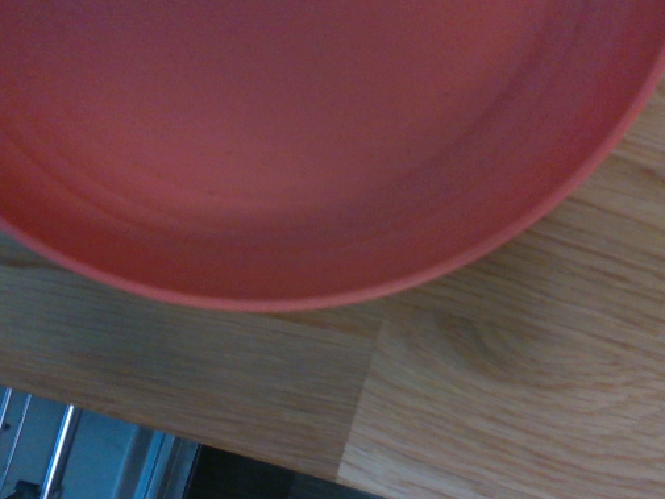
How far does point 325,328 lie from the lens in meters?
0.253

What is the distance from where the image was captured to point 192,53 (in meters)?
0.250

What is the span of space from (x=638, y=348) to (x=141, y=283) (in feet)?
0.491

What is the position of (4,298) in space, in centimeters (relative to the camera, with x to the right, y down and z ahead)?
(-10.6, 1.6, 26.0)

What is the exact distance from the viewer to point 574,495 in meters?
0.246

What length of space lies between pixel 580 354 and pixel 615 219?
43 mm

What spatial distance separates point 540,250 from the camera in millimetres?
247

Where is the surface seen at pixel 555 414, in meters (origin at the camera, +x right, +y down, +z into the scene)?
(0.069, 0.051, 0.246)

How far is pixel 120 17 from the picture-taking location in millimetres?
252

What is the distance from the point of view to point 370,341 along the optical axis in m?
0.251

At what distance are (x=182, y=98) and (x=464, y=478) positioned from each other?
147mm

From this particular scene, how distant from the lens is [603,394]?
0.806ft

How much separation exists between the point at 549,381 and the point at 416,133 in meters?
0.087

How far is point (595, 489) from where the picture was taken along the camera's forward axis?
24.6 centimetres

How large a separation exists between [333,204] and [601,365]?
0.316ft

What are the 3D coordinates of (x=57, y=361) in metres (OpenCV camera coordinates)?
(-0.089, 0.036, 0.259)

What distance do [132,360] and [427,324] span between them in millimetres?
95

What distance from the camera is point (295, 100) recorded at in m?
0.248
